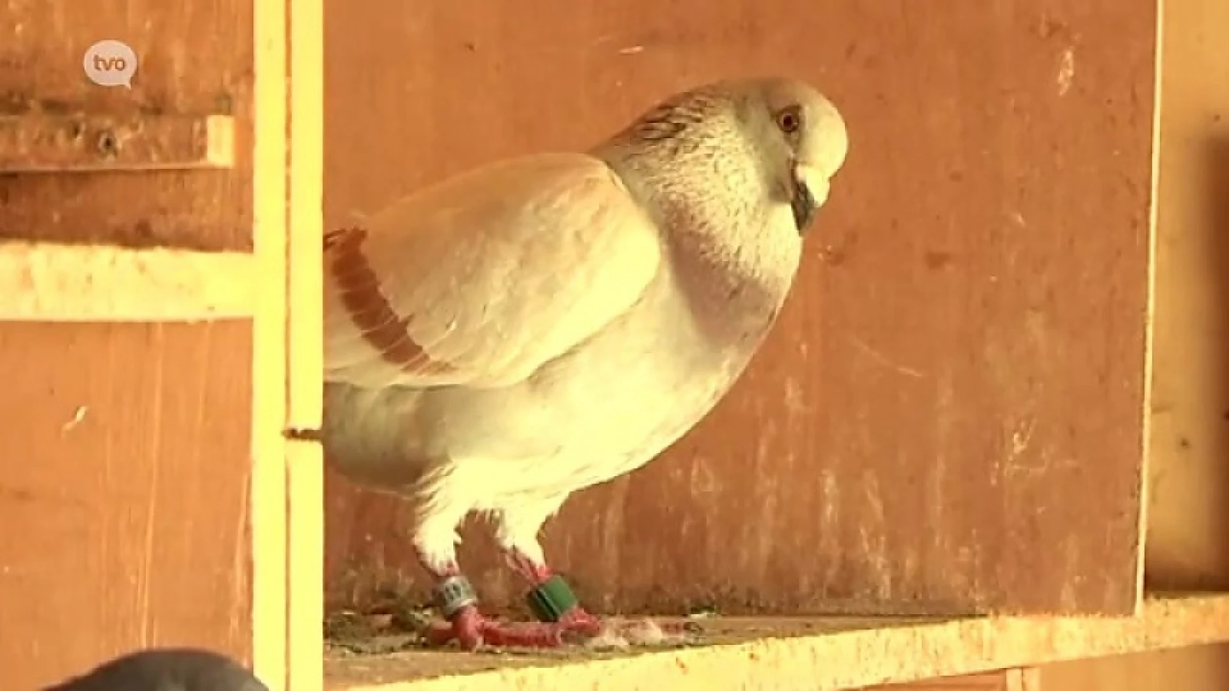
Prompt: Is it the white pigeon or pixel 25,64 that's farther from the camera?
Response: The white pigeon, it's more distant.

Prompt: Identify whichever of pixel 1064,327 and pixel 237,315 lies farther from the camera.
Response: It's pixel 1064,327.

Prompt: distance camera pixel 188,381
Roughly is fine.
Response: Looks like 954 mm.

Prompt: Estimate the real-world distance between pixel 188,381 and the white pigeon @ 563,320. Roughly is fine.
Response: Roughly 240 mm in a straight line.

